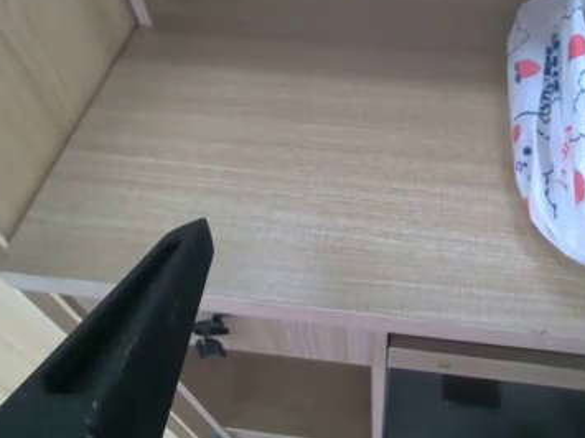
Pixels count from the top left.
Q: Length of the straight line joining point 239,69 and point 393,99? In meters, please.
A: approximately 0.163 meters
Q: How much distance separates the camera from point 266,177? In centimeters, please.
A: approximately 48.8 centimeters
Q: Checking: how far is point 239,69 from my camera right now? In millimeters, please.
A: approximately 578 millimeters
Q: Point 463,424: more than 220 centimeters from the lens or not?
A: no
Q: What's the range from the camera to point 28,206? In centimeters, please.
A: approximately 49.4 centimeters
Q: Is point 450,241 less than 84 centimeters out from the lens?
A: yes
